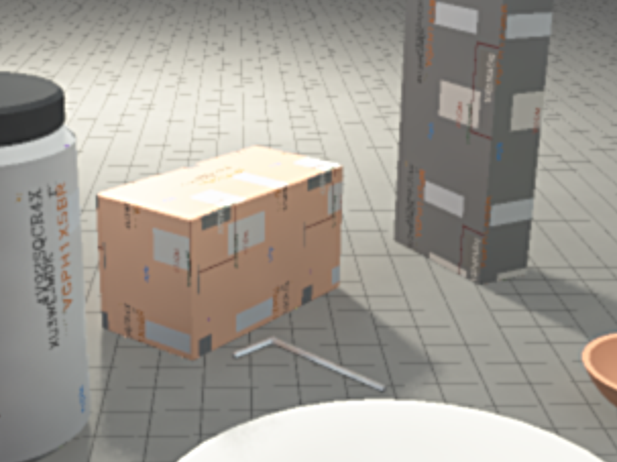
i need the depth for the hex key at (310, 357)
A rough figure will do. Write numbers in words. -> twenty-one inches
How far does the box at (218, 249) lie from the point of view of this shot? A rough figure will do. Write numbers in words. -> twenty-one inches
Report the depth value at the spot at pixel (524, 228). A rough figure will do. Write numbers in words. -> twenty-six inches
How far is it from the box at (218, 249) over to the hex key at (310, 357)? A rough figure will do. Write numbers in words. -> three inches
